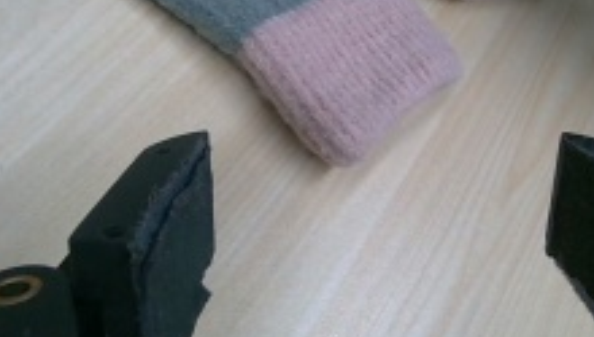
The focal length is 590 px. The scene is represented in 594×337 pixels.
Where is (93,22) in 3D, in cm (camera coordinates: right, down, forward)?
(-6.2, -4.5, 18.1)

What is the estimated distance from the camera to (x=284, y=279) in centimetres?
17.7

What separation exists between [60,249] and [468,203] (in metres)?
0.139

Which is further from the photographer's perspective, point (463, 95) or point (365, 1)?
point (463, 95)

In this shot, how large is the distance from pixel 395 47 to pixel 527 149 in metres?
0.080

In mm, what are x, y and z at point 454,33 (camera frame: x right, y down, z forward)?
(68, -58, 247)

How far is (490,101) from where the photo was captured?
24.0cm

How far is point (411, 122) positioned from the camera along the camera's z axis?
0.718 ft

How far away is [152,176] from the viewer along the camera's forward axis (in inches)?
3.35

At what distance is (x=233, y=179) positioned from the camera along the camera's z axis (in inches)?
7.14

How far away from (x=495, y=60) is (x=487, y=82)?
0.014m

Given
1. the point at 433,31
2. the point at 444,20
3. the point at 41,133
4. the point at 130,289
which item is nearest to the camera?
the point at 130,289

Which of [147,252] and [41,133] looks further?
[41,133]

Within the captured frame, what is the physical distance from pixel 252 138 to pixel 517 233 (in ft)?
0.356

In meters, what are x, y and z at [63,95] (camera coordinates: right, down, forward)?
(-0.066, -0.021, 0.170)

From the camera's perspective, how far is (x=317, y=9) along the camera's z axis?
0.649 ft

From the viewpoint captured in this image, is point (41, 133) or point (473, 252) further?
point (473, 252)

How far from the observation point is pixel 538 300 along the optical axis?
213 millimetres

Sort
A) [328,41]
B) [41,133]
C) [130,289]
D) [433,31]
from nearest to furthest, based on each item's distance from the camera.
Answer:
1. [130,289]
2. [41,133]
3. [328,41]
4. [433,31]

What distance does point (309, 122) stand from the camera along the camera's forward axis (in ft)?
0.596

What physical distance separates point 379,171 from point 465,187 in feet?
0.124

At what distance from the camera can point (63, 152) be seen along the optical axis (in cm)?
16.4
